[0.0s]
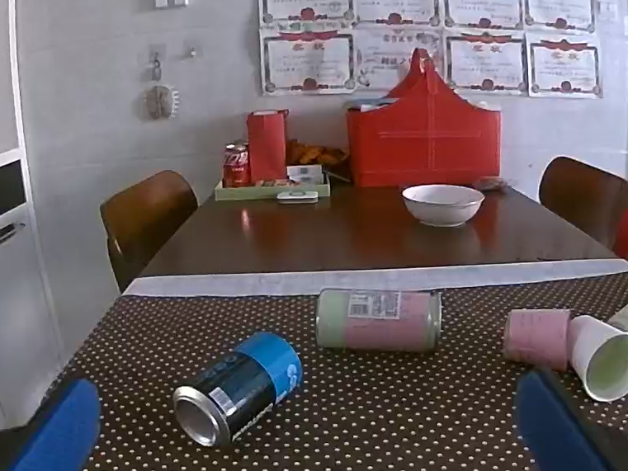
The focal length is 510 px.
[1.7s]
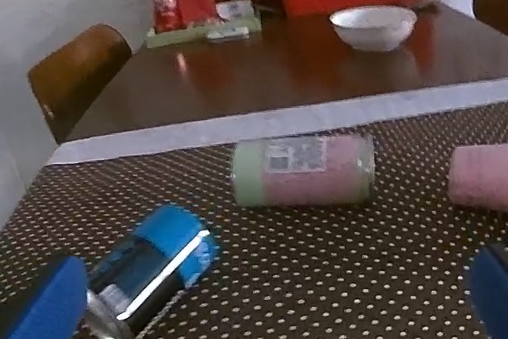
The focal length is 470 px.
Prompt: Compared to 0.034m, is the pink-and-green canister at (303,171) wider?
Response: yes

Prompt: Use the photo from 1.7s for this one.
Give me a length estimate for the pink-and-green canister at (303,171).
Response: 0.138m

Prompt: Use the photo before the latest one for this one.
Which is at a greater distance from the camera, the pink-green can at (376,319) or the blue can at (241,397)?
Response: the pink-green can

